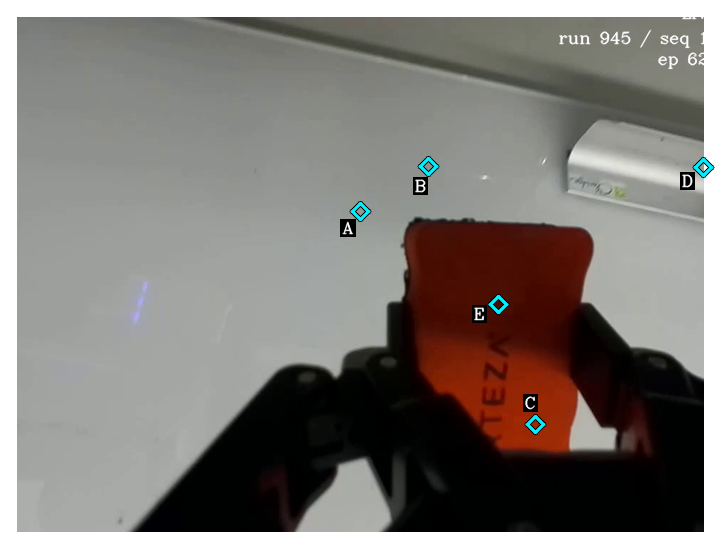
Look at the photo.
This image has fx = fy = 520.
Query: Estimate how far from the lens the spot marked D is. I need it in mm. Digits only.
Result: 401
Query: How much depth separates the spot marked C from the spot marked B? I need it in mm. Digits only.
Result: 247
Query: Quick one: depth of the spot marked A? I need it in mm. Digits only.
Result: 387
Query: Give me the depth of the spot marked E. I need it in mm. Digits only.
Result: 153
